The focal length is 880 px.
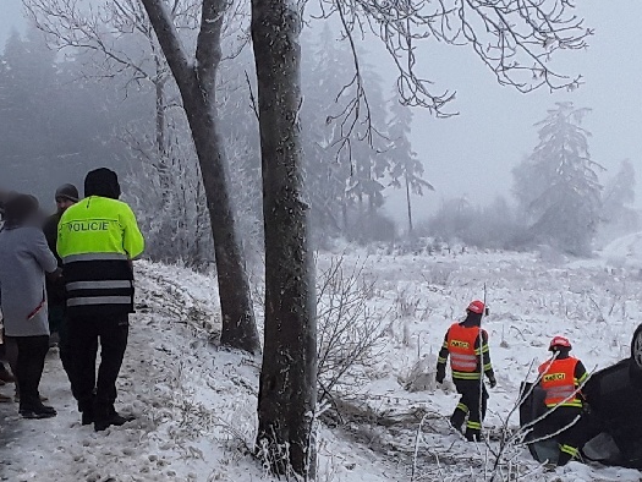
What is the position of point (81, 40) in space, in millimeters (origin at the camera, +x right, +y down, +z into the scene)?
(-7120, -5865, 26120)

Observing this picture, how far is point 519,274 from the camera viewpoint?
122ft

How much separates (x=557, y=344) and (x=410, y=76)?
11.8ft

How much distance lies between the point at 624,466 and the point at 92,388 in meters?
5.99

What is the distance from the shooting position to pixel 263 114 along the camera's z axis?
6.95 metres

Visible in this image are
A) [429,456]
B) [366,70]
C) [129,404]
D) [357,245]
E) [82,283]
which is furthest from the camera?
[366,70]

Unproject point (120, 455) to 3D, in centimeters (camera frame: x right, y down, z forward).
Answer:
(-149, 160, 632)

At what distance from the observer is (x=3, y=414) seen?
7740 millimetres

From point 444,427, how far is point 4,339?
5.80 metres

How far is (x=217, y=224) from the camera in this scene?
468 inches

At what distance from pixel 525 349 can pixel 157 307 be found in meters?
8.61

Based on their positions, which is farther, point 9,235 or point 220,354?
point 220,354

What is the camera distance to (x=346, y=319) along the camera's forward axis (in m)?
10.4

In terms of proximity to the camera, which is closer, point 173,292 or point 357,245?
point 173,292

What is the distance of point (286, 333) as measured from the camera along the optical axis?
6.83 metres

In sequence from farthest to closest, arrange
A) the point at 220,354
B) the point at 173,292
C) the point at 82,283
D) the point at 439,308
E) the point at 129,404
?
the point at 439,308 > the point at 173,292 > the point at 220,354 > the point at 129,404 > the point at 82,283

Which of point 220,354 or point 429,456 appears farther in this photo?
point 220,354

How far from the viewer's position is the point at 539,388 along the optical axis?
34.2 ft

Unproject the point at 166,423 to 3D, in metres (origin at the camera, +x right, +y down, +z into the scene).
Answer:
(-1.32, 1.56, 7.28)

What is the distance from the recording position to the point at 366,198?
66.0m

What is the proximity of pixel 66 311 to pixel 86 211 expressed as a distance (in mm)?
803

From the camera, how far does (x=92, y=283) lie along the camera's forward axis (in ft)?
21.8

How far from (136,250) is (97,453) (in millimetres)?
1596
